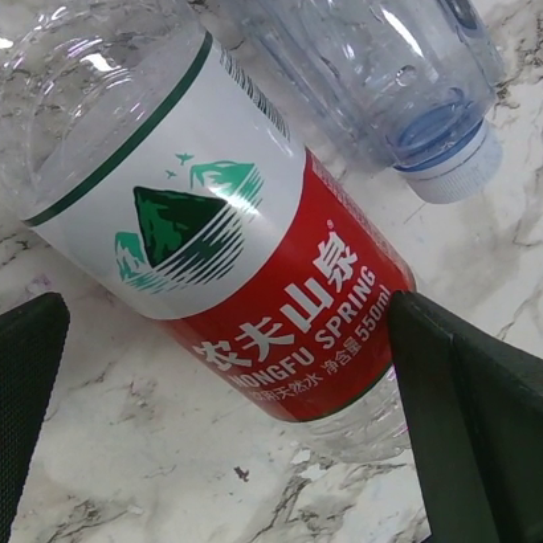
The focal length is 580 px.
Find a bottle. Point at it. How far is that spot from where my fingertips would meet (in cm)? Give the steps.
Where the fingertips would meet: pixel (224, 304), depth ≈ 14.9 cm
Bottle: pixel (23, 39), depth ≈ 15.5 cm
Forward = object depth - fingertip depth = 15.5 - 14.9 = 0.6 cm
Right of the fingertips ≈ -5.5 cm
Down from the fingertips ≈ -7.1 cm
Straight-line distance = √(forward² + right² + down²) = √(0.6² + (-5.5)² + (-7.1)²) = 9.0 cm
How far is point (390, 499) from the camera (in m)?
0.256
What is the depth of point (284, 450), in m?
0.224
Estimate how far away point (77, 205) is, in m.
0.115
